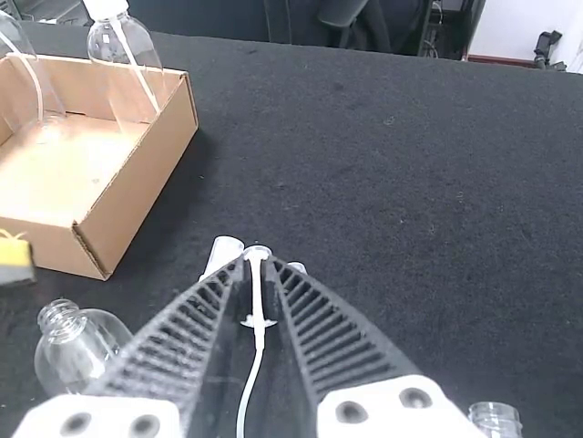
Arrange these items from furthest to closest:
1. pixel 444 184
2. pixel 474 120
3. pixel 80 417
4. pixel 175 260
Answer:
pixel 474 120
pixel 444 184
pixel 175 260
pixel 80 417

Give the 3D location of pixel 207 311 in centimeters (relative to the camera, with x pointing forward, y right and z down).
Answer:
(10.5, -2.0, 2.5)

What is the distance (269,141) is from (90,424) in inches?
10.51

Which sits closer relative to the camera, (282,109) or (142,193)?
(142,193)

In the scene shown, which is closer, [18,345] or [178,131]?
[18,345]

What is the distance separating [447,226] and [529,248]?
0.047 m

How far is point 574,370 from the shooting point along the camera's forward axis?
20.0 centimetres

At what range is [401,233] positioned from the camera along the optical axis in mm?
258

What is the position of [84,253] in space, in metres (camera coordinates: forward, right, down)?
(0.223, -0.109, 0.021)

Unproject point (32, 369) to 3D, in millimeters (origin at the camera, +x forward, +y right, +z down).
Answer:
(211, -130, 79)

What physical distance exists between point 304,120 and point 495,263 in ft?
0.581

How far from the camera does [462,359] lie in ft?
0.676

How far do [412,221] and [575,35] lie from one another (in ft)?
4.974

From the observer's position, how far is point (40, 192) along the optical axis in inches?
11.56

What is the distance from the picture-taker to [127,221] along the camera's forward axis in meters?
0.254

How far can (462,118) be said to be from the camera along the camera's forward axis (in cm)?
33.0

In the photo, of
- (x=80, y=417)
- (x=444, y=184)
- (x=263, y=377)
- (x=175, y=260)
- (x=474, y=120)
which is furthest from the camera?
(x=474, y=120)

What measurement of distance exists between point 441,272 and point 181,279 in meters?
0.151

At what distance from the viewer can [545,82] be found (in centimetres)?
35.7

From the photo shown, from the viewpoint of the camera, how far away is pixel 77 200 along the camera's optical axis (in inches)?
11.31

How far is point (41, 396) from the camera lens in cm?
20.2

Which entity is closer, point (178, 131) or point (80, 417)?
point (80, 417)

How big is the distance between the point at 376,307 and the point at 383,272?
0.078ft
